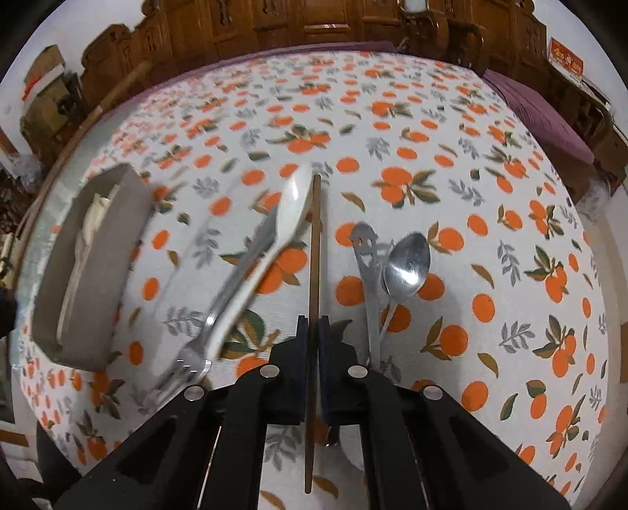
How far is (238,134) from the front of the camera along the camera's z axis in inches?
9.82

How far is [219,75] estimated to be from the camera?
1.282 feet

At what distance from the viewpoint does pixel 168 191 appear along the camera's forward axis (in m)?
0.22

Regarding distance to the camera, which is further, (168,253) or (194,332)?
(168,253)

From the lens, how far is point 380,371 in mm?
131

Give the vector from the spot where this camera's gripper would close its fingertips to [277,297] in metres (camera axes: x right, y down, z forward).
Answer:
(-0.024, -0.014, 0.030)

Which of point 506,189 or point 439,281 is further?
point 506,189

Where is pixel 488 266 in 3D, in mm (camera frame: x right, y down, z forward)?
(135, 1, 149)

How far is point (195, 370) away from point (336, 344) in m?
0.11

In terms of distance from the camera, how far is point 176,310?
163 millimetres

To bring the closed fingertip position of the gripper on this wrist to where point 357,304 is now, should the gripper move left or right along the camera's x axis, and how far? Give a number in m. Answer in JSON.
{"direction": "right", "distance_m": 0.028}

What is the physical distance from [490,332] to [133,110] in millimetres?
835

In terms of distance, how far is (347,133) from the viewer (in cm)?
22.5

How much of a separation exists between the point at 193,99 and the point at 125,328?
42.4 centimetres

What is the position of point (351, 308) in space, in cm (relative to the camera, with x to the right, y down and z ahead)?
(2.5, 2.8, 15.0)

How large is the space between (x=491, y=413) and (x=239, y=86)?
0.54 metres

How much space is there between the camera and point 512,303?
0.13 meters

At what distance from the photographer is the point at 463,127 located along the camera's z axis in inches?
8.76

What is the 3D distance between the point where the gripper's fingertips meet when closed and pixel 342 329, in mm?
24

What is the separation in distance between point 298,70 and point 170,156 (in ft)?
0.91

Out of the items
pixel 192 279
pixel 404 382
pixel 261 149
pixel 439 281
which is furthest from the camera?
pixel 261 149

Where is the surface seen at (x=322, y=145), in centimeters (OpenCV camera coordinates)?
(1.0, -11.8, 22.0)

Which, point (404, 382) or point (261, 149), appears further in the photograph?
point (261, 149)

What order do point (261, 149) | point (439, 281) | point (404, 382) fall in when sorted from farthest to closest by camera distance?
point (261, 149), point (439, 281), point (404, 382)

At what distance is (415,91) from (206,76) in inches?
18.55

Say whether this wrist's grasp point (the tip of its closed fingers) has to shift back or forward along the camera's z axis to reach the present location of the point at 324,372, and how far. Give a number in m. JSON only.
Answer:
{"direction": "back", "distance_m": 0.048}

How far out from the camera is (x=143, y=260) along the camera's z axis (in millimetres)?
188
